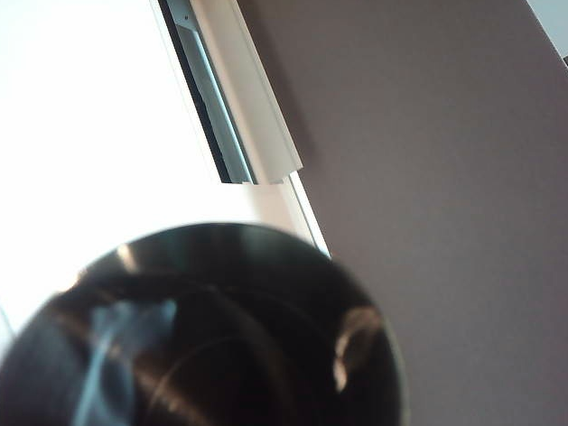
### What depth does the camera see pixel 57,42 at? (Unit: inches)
Around 15.7 inches

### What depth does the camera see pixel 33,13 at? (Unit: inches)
Around 15.5 inches

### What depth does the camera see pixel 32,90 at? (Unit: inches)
Around 14.1 inches

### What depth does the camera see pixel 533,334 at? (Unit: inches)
Around 15.8 inches

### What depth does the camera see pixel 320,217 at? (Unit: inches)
Around 21.9 inches

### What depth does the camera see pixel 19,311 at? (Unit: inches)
Around 11.1 inches

